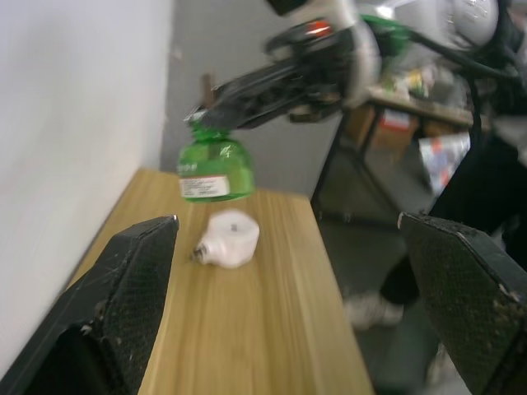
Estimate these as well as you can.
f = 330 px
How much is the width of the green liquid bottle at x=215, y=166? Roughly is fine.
Somewhere near 4 centimetres.
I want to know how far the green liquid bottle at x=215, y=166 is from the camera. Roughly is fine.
20 centimetres, roughly.
